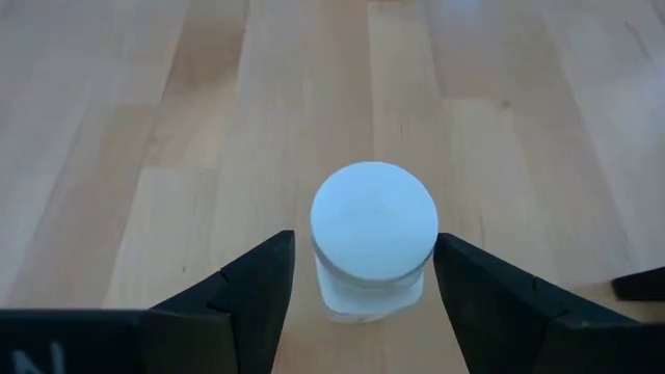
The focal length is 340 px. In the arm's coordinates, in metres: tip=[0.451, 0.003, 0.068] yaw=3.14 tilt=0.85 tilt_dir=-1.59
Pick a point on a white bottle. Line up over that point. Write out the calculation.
White bottle: at (372, 217)
Where the gripper would land: (366, 248)
Error right in the image ≈ 0.001 m
Error up in the image ≈ 0.006 m
Image right, in the arm's axes = (cos(yaw), sin(yaw)) = (cos(3.14), sin(3.14)) = (-1.000, 0.002)
Image up, in the arm's axes = (-sin(yaw), cos(yaw)) = (-0.002, -1.000)
Move = error right × image right + error up × image up = 0.001 × (-1.000, 0.002) + 0.006 × (-0.002, -1.000) = (-0.001, -0.006) m
Target = tip + move = (0.451, 0.003) + (-0.001, -0.006) = (0.450, -0.003) m
Distance to move = √((-0.001)² + (-0.006)²) = 0.006 m
Lined up before the move (within 0.02 m)? 0.006 < 0.02, so yes
